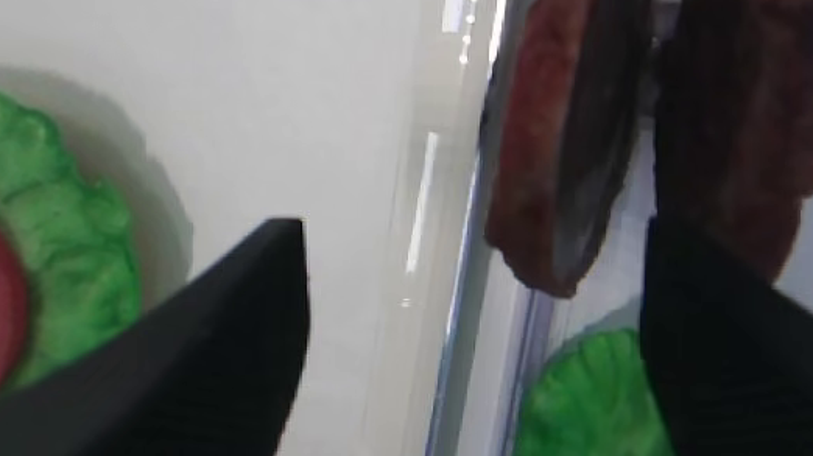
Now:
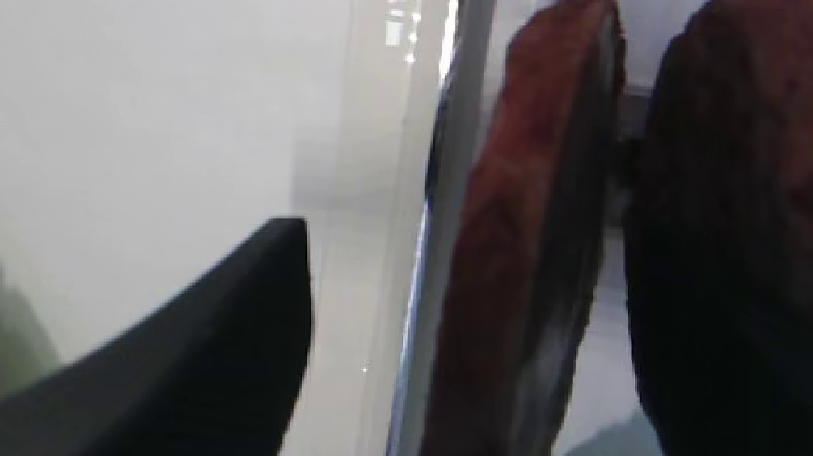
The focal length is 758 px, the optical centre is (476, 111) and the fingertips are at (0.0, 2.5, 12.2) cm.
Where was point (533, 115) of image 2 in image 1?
out of view
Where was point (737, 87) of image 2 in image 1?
out of view
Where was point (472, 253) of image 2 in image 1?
[529, 62]
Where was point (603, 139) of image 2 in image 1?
[637, 34]
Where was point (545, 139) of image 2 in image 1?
out of view
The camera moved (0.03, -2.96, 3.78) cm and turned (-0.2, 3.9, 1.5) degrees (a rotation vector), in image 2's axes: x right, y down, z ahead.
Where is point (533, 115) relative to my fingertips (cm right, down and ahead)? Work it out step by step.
Match in image 1: out of view, so can't triangulate
Depth by eye ≈ 10.7 cm
Right of the camera = (x − centre x) × depth / focal length = (533 − 476) × 10.7 / 758 = 0.8 cm
Down from the camera = (y − centre y) × depth / focal length = (115 − 111) × 10.7 / 758 = 0.1 cm
From the fingertips = (right, down, depth) − fingertips = (0.8, 0.1, 10.7) − (0.0, 2.5, 12.2) = (0.8, -2.4, -1.5) cm
Is that point where the fingertips would close? no
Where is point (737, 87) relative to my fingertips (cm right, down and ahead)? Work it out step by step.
Match in image 1: out of view, so can't triangulate
Depth by eye ≈ 12.0 cm
Right of the camera = (x − centre x) × depth / focal length = (737 − 476) × 12.0 / 758 = 4.1 cm
Down from the camera = (y − centre y) × depth / focal length = (87 − 111) × 12.0 / 758 = -0.4 cm
From the fingertips = (right, down, depth) − fingertips = (4.1, -0.4, 12.0) − (0.0, 2.5, 12.2) = (4.1, -2.9, -0.2) cm
Is that point where the fingertips would close? no
